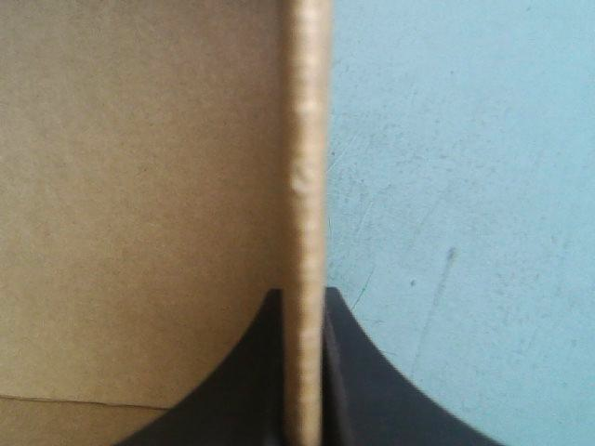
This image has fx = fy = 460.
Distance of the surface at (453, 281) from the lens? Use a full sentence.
The distance between the lens and the surface at (453, 281) is 34.9 centimeters.
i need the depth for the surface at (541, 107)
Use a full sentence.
The picture puts the surface at (541, 107) at a depth of 37.0 centimeters.
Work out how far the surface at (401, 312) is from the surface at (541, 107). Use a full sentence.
The straight-line distance between the surface at (401, 312) and the surface at (541, 107) is 19.9 centimeters.
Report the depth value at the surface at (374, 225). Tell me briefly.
The depth of the surface at (374, 225) is 35.1 centimeters.
